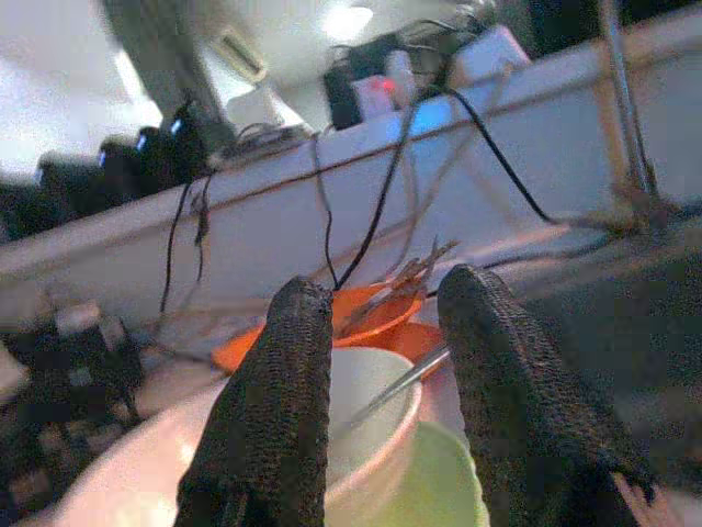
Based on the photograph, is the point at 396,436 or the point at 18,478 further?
the point at 18,478

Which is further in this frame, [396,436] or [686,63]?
[686,63]

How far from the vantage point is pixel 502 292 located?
84 millimetres

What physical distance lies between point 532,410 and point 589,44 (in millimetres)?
567

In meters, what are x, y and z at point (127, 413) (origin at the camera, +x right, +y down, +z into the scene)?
(-0.237, 0.154, 0.459)

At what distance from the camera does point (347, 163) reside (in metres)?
0.540

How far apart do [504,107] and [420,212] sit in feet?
0.514

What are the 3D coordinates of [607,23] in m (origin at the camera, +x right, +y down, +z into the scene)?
(0.261, -0.250, 0.448)

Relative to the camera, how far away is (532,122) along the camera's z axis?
1.696ft

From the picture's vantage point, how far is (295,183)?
0.549 meters

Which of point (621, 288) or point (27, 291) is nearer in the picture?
point (621, 288)

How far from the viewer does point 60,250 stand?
1.943 feet

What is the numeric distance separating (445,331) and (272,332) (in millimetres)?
38

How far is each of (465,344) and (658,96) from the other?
59.1 cm

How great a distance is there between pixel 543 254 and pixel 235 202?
39.1 centimetres

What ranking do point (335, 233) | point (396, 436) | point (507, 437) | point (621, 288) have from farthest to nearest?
point (335, 233)
point (621, 288)
point (396, 436)
point (507, 437)

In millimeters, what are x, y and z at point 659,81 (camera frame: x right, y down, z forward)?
(358, -216, 509)

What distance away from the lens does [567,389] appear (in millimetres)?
62

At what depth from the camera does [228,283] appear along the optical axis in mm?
581

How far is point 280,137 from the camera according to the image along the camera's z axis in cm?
50.1

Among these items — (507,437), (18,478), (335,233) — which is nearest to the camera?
(507,437)

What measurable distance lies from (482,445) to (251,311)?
0.529 metres

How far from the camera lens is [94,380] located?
0.518 m
